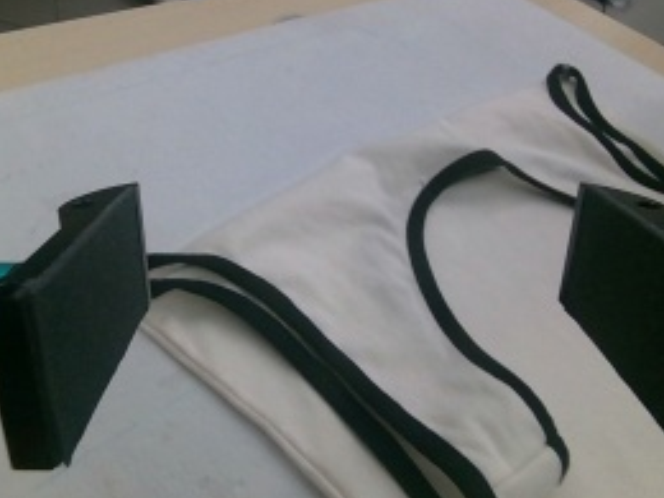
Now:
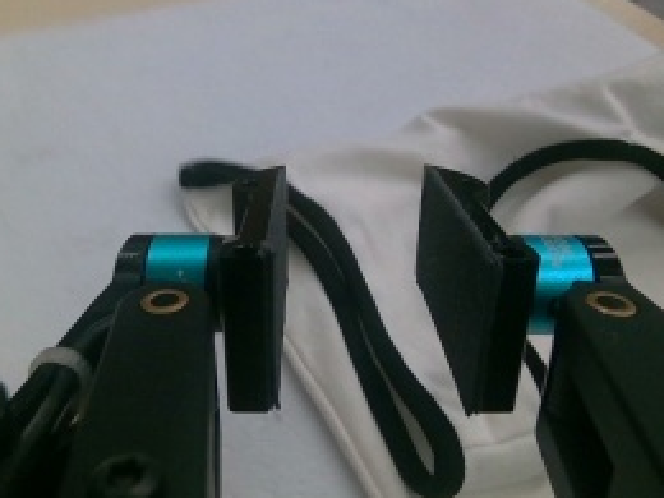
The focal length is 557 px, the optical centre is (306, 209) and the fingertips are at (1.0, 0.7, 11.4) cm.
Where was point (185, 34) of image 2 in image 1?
[191, 77]
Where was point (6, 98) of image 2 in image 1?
[30, 147]
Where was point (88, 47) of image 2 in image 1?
[102, 94]
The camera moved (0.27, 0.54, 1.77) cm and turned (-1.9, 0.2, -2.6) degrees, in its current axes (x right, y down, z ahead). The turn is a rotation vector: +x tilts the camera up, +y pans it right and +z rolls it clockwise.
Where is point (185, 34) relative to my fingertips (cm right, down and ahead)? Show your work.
Match in image 1: (191, 77)
Lens distortion: small
Corrected for the turn = (191, 77) rotated by (1.9, -0.2, 2.6) degrees = (195, 52)
Disparity in y = 52 - 34 = 18 px
Pixels from centre = 52 - 209 = -157 px
Depth = (focal length × move down - pixels from centre × move ahead) / disparity = (557 × 0.54 - (-157) × 1.77) / 18 = (300.78 - (-277.89)) / 18 = 578.67 / 18 = 32.1 cm
Right of the camera = (x - centre x) × depth / focal length = (185 - 306) × 32.1 / 557 = -7.0 cm
Down from the camera = (y - centre y) × depth / focal length = (34 - 209) × 32.1 / 557 = -10.1 cm
From the fingertips = (right, down, depth) - fingertips = (-7.0, -10.1, 32.1) - (1.0, 0.7, 11.4) = (-8.0, -10.8, 20.7) cm
Would the fingertips close on that exact spot? no
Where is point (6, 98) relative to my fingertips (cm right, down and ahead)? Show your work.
Match in image 1: (30, 147)
Lens distortion: small
Corrected for the turn = (30, 147) rotated by (1.9, -0.2, 2.6) degrees = (30, 115)
Disparity in x = 30 - 6 = 24 px
Pixels from centre = 30 - 306 = -276 px
Depth = (focal length × move right - pixels from centre × move ahead) / disparity = (557 × 0.27 - (-276) × 1.77) / 24 = (150.39 - (-488.52)) / 24 = 638.91 / 24 = 26.6 cm
Right of the camera ≈ -14.5 cm
Down from the camera ≈ -5.4 cm
From the fingertips = (right, down, depth) - fingertips = (-14.5, -5.4, 26.6) - (1.0, 0.7, 11.4) = (-15.5, -6.1, 15.2) cm
Would the fingertips close on that exact spot? no
